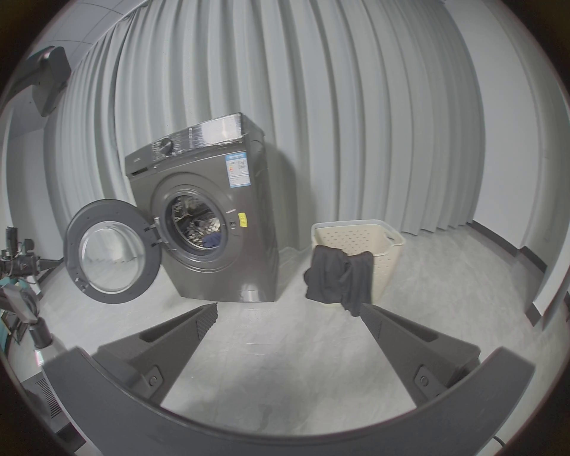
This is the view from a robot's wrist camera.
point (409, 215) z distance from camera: 112.2 cm
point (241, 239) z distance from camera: 60.3 cm
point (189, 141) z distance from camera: 43.5 cm
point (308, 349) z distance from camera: 53.2 cm
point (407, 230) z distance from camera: 118.7 cm
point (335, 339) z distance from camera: 55.6 cm
